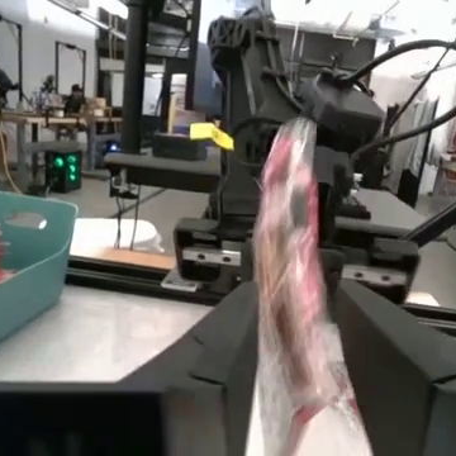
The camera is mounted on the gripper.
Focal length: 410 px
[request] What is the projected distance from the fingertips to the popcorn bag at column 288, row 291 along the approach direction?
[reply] 1.4 cm.
